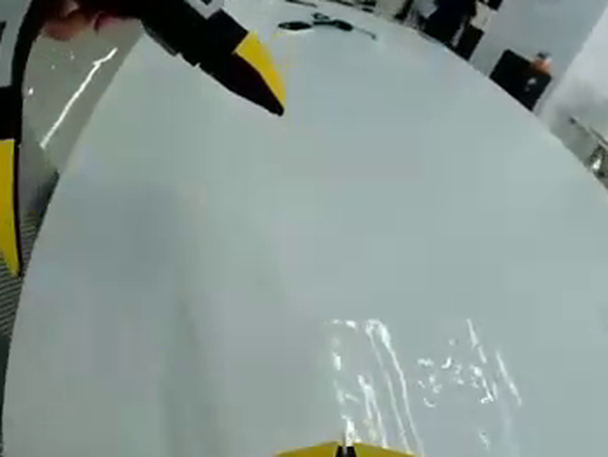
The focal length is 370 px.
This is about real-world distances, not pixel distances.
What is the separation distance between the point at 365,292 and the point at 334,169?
0.148 m

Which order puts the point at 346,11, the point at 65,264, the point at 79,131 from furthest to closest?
the point at 346,11
the point at 79,131
the point at 65,264

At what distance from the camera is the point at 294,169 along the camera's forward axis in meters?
0.336

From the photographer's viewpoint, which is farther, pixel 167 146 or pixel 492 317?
pixel 167 146

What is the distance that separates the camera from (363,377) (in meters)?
0.203

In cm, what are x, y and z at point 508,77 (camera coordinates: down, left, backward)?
(-109.9, -137.6, -210.6)

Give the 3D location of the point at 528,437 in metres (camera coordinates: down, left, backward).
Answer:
(0.147, -0.159, -0.194)

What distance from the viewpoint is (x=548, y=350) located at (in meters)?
0.262

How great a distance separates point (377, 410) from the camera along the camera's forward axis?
189mm

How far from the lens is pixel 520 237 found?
0.387m

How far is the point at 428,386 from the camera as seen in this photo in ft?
0.683

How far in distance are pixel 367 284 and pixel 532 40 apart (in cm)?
287.3

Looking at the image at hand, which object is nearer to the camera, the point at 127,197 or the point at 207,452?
the point at 207,452

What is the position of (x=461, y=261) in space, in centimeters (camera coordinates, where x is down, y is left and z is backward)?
(2.9, -14.3, -31.2)

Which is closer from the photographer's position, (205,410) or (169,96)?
(205,410)

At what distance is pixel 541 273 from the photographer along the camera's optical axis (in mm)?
345

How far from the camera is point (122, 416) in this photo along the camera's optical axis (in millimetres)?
148

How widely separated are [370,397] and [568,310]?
27.7cm

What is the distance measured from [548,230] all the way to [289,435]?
1.479 ft

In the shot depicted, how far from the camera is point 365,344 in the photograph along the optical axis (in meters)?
0.221

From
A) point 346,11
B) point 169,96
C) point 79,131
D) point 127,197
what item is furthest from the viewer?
point 346,11

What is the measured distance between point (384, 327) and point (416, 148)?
0.298 metres

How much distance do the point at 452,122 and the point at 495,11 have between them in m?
2.870
